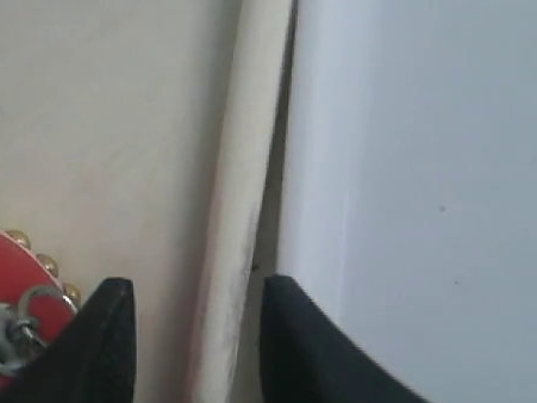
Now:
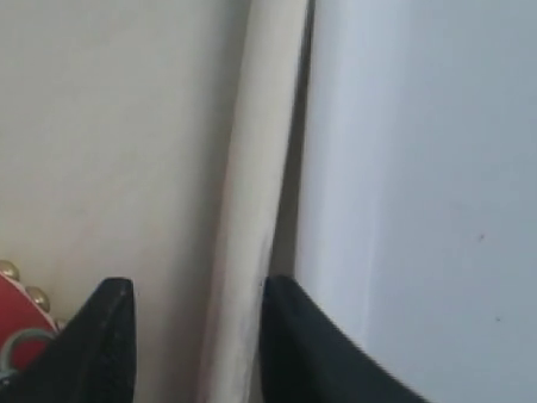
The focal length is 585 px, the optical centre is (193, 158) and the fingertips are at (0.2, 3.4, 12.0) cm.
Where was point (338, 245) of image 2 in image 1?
[316, 228]
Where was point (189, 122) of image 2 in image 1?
[185, 109]
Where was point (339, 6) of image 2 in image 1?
[320, 5]
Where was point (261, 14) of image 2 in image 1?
[251, 12]
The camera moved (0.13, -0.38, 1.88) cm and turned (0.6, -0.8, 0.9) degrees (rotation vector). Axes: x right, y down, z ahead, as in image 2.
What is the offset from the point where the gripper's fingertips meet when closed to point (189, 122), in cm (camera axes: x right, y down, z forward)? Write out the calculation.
Same point in image 1: (185, 109)
Lens distortion: small
Without the rotation = (185, 109) rotated by (-0.6, 0.8, -0.9) degrees = (192, 115)
Parallax in y = 115 − 122 = -7 px, too small to triangulate
Depth ≈ 15.4 cm
Right of the camera = (x − centre x) × depth ÷ focal length = (189 − 193) × 15.4 ÷ 585 = -0.1 cm
Down from the camera = (y − centre y) × depth ÷ focal length = (122 − 158) × 15.4 ÷ 585 = -0.9 cm
Offset = (right, down, depth) − fingertips = (-0.1, -0.9, 15.4) − (0.2, 3.4, 12.0) = (-0.3, -4.3, 3.4) cm
Between the fingers? no
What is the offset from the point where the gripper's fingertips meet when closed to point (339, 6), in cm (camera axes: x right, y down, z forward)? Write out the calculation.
Same point in image 1: (320, 5)
Lens distortion: small
Without the rotation = (320, 5) rotated by (-0.6, 0.8, -0.9) degrees = (326, 9)
Parallax in x = 326 − 339 = -13 px
Pixels from centre = 326 − 193 = 133 px
Depth = (focal length × move right − pixels from centre × move ahead) ÷ parallax = (585 × 0.13 − 133 × 1.88) ÷ (-13) = (76.05 − 250.04) ÷ (-13) = -173.99 ÷ (-13) = 13.4 cm
Right of the camera = (x − centre x) × depth ÷ focal length = (339 − 193) × 13.4 ÷ 585 = 3.3 cm
Down from the camera = (y − centre y) × depth ÷ focal length = (6 − 158) × 13.4 ÷ 585 = -3.5 cm
Offset = (right, down, depth) − fingertips = (3.3, -3.5, 13.4) − (0.2, 3.4, 12.0) = (3.1, -6.9, 1.4) cm
Between the fingers? no
